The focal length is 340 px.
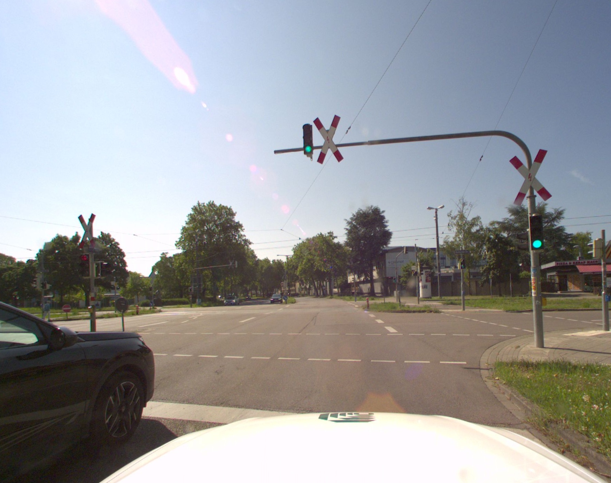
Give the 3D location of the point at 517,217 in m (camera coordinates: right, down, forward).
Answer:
(42.57, -4.89, 64.82)

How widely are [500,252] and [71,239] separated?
2486 inches

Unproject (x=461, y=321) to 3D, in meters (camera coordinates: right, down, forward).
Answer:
(6.63, 3.30, 13.48)

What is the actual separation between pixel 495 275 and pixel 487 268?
66.9 inches

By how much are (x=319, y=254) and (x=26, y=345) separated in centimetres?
6041

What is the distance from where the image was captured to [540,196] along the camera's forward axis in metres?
7.75

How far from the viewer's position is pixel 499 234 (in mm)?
40466

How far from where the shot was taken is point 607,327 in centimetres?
955

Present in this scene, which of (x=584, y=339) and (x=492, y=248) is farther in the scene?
(x=492, y=248)

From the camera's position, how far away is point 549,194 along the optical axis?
762 centimetres

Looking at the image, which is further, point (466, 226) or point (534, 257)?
point (534, 257)

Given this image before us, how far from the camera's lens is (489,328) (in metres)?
11.1

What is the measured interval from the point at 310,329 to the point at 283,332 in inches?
46.2

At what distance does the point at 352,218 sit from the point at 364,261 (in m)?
9.46

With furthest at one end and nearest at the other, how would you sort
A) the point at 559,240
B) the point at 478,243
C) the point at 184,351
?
the point at 559,240 → the point at 478,243 → the point at 184,351

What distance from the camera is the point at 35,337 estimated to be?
8.41ft

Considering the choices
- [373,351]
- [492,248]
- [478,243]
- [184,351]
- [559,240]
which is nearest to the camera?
[373,351]

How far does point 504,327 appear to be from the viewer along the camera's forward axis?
36.8 ft

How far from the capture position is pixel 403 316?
53.2 ft

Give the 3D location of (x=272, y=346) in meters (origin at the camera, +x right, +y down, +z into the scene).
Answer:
(-0.89, 2.87, 9.20)

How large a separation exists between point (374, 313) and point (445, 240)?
1196 inches

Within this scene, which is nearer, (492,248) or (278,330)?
(278,330)

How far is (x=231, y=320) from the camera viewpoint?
747 inches
